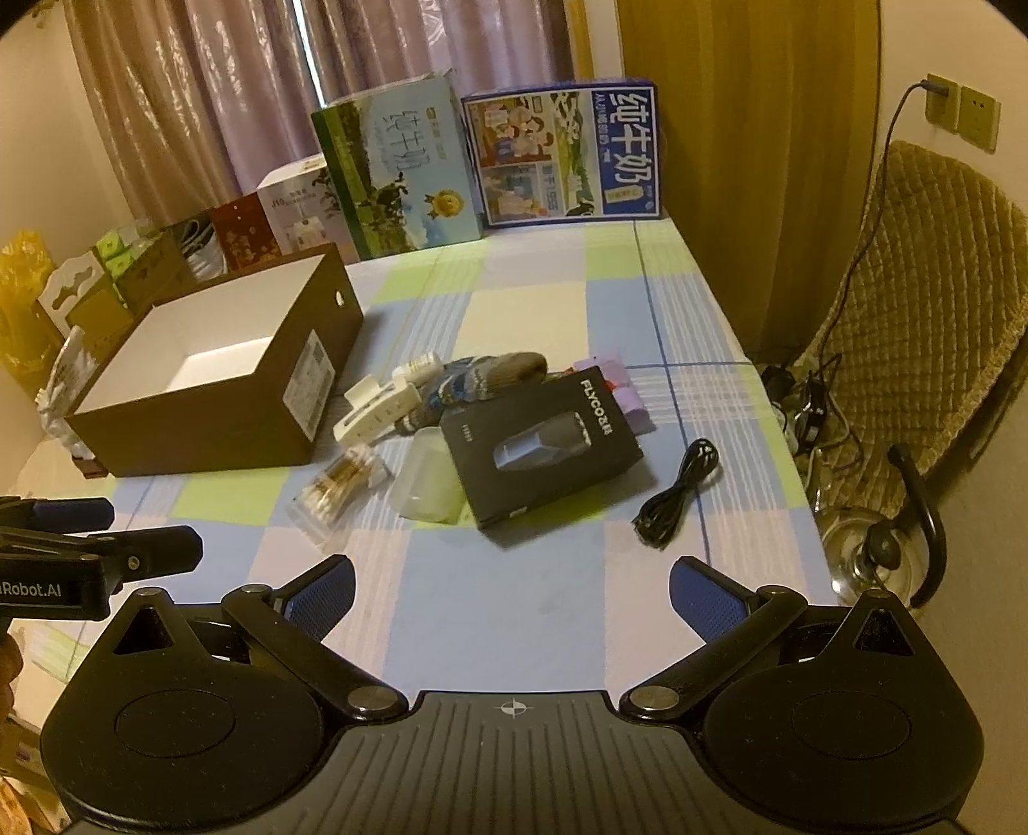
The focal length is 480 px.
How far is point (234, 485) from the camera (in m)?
0.428
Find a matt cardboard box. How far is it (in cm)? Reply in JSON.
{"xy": [297, 195], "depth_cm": 61.4}
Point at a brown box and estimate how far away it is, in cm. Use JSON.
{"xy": [230, 334], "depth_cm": 59.6}
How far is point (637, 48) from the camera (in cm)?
52.9
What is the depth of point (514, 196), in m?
0.665
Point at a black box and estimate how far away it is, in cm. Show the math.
Position in the image: (537, 444)
Endpoints: (458, 472), (621, 411)
Size in the image = √((621 − 458)² + (472 − 411)²) = 174 px
Real size ≈ 12.3 cm
Depth = focal length × real size / size in the image = 480 × 12.3 / 174 = 33.9 cm
